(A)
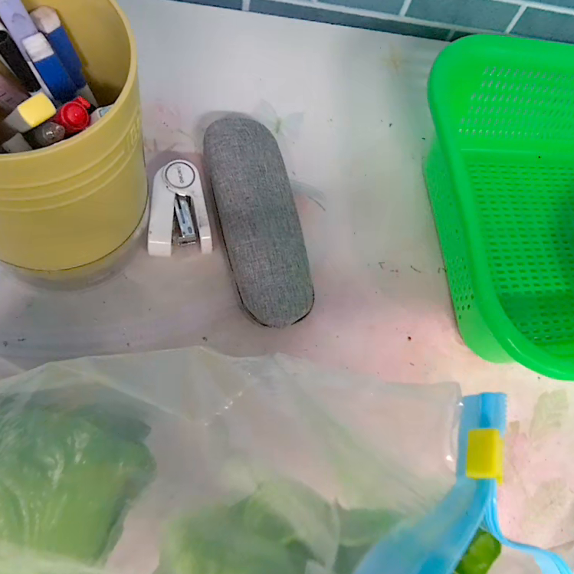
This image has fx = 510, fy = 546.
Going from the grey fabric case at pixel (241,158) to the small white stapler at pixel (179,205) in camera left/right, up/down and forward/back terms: 40 millimeters to the left, 37 millimeters down and 17 millimeters back.
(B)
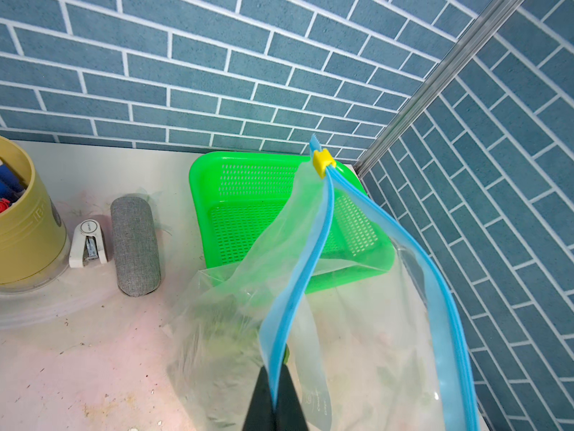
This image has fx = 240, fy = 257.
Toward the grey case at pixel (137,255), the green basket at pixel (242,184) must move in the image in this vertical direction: down.
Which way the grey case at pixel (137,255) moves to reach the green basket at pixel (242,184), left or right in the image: right.
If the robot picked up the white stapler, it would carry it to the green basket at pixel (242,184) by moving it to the right in the frame.
